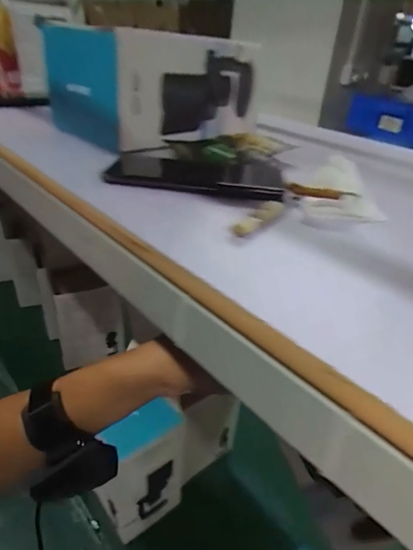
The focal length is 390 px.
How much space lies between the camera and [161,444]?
1.874ft

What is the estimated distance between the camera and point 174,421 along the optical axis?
57.0cm

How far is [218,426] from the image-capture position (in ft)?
2.481

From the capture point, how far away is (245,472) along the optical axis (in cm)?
75.1

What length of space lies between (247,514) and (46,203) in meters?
0.668

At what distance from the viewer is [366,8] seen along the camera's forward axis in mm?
1481

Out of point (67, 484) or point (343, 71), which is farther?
point (343, 71)

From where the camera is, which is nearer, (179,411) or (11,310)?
(179,411)

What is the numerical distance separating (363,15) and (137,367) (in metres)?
1.752

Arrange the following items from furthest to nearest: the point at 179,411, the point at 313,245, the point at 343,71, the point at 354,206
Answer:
the point at 343,71 > the point at 179,411 > the point at 354,206 > the point at 313,245

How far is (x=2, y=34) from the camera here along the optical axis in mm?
681

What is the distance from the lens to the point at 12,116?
52.4cm

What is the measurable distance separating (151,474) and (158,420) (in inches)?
3.86

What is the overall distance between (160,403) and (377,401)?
0.473m

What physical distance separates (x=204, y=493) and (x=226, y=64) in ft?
2.415

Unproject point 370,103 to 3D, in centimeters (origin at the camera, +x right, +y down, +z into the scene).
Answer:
(63.8, -66.8, 151.3)

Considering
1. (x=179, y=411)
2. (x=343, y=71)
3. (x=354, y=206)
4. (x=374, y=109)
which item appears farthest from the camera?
(x=343, y=71)

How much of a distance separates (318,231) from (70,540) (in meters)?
0.656

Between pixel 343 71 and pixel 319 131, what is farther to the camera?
pixel 343 71

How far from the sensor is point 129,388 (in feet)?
1.068

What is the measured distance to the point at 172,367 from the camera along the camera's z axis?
317mm

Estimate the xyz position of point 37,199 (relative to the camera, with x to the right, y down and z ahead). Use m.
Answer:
(-0.159, -0.071, 0.366)

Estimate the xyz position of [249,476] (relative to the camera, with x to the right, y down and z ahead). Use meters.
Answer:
(0.083, 0.388, 0.748)
